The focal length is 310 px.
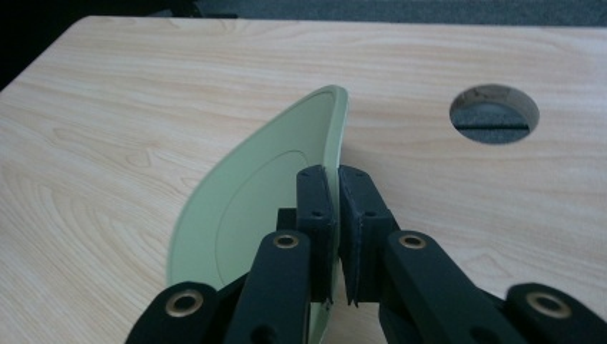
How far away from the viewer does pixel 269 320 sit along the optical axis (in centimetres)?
5.0

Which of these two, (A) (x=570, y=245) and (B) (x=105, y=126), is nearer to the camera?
(A) (x=570, y=245)

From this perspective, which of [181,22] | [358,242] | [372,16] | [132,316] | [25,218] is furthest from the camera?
[372,16]

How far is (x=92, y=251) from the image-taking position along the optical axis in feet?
0.74

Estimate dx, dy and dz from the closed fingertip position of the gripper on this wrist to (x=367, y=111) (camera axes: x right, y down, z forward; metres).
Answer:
(0.037, -0.050, 0.112)

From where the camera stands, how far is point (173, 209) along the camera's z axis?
224mm

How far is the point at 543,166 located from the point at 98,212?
30.5cm

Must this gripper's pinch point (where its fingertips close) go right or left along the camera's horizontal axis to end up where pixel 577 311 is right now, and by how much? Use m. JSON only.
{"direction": "right", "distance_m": 0.037}

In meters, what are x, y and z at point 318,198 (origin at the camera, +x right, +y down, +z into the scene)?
(0.004, 0.007, 0.087)

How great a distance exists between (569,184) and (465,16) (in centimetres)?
112.9

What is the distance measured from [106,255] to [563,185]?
288 mm

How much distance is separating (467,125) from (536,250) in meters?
0.10

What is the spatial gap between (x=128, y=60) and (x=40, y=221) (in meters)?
0.20

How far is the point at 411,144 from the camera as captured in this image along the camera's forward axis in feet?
0.66

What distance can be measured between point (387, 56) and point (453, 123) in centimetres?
7.5

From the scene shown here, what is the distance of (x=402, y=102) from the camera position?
22.0 cm

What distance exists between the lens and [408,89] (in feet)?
0.74

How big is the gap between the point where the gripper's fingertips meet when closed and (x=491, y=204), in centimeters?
11.1

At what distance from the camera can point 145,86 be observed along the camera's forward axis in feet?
1.04

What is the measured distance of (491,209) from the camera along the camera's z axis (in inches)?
6.60

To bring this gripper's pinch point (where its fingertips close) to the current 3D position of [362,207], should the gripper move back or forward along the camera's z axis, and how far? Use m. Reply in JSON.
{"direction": "back", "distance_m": 0.032}

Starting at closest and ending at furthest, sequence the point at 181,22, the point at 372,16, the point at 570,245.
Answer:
1. the point at 570,245
2. the point at 181,22
3. the point at 372,16

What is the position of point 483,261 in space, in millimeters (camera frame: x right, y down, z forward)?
(91, 45, 156)

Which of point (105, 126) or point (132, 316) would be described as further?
point (105, 126)

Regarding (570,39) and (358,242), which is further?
(570,39)

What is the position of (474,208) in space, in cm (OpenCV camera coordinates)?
(9.4, 2.0, 17.0)

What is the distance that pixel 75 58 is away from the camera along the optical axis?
0.39 meters
